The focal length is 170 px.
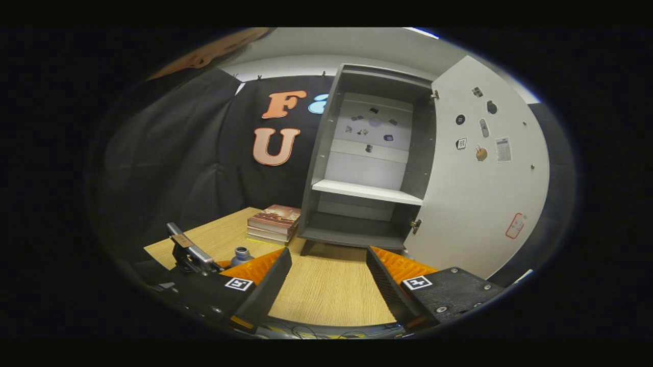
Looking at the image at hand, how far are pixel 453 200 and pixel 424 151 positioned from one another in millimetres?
312

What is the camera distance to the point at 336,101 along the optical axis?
1.769ft

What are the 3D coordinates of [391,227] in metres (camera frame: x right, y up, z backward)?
(0.322, -0.226, -0.754)

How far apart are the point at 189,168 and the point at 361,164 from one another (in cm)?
102.8

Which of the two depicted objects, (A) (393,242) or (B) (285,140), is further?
(B) (285,140)

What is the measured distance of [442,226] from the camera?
0.333 m

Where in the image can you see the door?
(484, 183)

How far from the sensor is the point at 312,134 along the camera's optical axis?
3.115 ft

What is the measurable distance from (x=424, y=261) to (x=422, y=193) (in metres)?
0.268

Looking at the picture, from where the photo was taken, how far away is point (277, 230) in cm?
62.8

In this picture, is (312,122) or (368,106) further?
(312,122)

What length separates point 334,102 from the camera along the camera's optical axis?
1.614 feet

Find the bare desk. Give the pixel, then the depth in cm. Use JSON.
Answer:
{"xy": [326, 295], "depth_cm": 36.4}

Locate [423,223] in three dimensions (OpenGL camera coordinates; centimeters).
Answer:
(30.1, -12.8, -43.5)

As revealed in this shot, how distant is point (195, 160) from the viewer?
74.9 centimetres

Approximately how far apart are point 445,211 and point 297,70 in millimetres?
1412

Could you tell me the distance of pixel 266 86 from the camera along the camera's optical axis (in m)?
0.929

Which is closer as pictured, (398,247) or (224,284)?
(224,284)

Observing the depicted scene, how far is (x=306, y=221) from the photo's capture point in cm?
58.7
